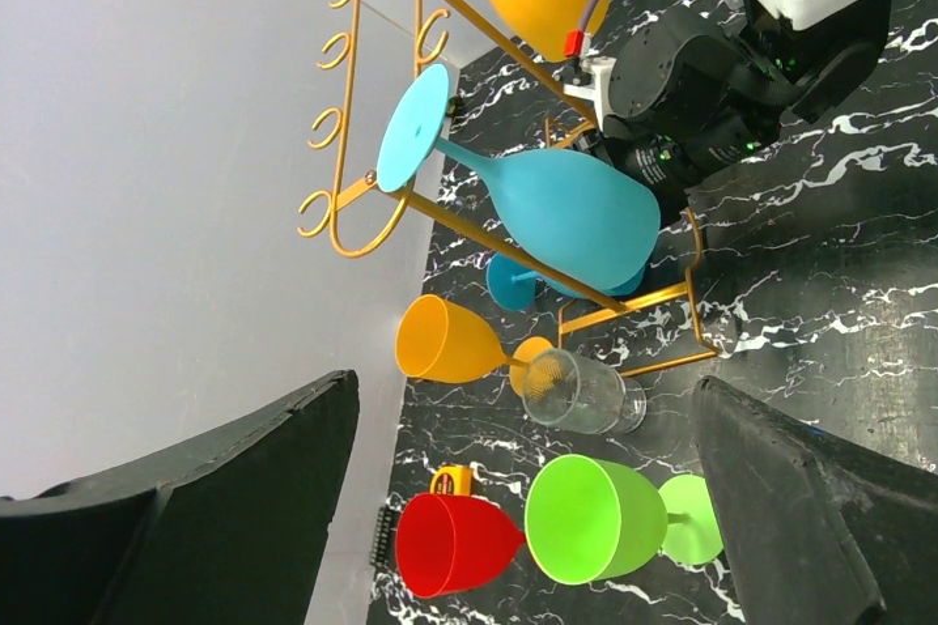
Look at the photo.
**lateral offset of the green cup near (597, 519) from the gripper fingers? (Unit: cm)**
right by 5

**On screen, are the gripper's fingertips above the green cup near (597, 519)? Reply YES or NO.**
YES.

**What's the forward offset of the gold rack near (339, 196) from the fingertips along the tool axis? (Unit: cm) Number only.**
21

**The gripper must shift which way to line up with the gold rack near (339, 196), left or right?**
left

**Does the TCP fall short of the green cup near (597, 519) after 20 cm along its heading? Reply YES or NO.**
NO.

